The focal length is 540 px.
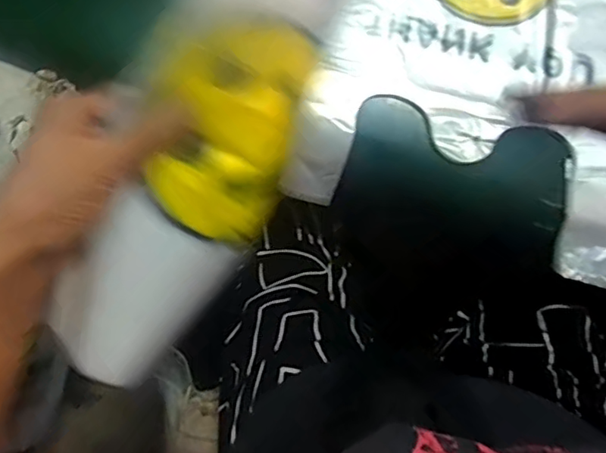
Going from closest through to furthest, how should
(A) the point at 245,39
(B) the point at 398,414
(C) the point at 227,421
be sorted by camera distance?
(A) the point at 245,39
(B) the point at 398,414
(C) the point at 227,421

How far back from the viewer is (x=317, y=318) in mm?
578

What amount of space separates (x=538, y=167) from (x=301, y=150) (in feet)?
0.682

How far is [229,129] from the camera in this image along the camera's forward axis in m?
0.275

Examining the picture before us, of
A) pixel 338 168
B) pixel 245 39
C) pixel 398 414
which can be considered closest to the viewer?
pixel 245 39

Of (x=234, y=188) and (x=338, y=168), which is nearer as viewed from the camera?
(x=234, y=188)

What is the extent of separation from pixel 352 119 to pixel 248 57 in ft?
0.820

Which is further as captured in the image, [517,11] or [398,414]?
[517,11]

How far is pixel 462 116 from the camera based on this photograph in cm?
52.5

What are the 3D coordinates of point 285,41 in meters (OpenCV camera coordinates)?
(-0.009, -0.097, 0.273)

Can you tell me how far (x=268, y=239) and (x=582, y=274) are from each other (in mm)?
284

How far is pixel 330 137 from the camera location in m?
0.511

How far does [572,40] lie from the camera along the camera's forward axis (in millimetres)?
543

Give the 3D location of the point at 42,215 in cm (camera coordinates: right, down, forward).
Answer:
(-12.7, -0.5, 24.7)

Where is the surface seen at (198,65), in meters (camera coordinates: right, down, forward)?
(-0.053, -0.083, 0.262)

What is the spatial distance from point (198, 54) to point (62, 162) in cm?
8.9

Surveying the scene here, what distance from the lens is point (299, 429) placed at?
0.467 metres

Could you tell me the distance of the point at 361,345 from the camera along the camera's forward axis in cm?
58.9

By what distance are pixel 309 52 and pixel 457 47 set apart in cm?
30.1

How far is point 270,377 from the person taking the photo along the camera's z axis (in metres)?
0.552

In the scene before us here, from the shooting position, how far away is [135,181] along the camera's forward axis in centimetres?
27.1

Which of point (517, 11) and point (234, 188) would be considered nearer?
point (234, 188)
